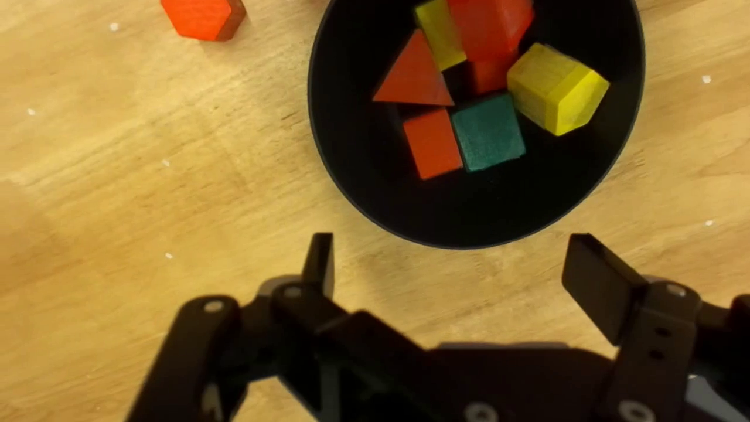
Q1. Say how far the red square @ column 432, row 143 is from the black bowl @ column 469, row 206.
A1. 0.052 m

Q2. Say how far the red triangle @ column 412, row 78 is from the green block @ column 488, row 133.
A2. 0.061 m

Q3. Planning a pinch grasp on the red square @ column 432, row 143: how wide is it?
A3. 0.027 m

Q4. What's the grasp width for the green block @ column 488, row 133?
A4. 0.037 m

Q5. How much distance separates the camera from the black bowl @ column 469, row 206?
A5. 0.281 m

